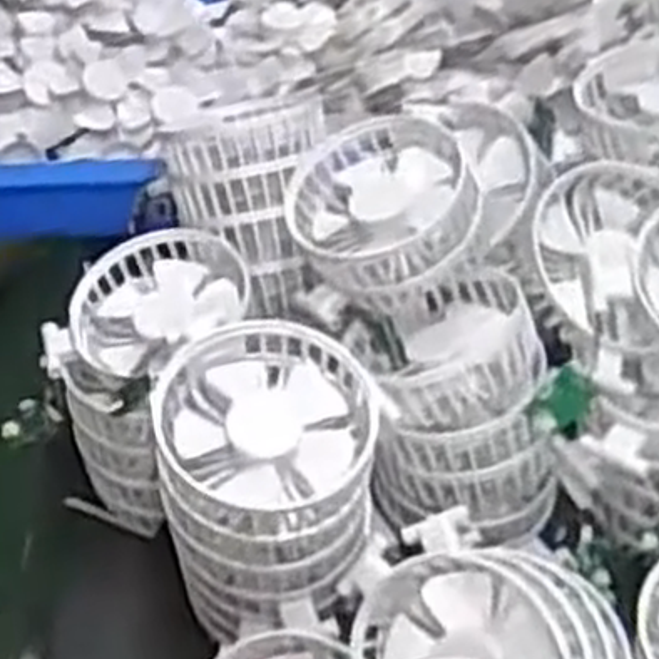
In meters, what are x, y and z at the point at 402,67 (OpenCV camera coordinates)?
(0.044, -0.159, 0.766)

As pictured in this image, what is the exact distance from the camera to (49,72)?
0.806 m

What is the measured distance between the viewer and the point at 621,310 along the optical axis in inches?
23.21

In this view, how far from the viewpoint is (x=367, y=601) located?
54.6 cm

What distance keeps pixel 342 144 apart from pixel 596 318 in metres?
0.153

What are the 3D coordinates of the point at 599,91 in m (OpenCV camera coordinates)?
(0.138, -0.124, 0.669)

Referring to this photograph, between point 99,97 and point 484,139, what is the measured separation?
0.270m

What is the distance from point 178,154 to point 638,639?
306mm

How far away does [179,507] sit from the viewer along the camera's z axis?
52.2 centimetres

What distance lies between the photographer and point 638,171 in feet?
2.033

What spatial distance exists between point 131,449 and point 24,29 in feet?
1.156

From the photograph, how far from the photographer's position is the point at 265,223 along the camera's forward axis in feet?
2.151

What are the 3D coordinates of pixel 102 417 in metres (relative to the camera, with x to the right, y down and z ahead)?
(-0.109, 0.042, 0.606)

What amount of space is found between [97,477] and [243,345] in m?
0.140

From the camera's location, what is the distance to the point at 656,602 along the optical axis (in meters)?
0.583

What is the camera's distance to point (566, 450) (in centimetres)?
60.6

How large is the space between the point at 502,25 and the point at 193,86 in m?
0.200

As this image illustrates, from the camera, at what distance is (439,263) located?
1.962 ft
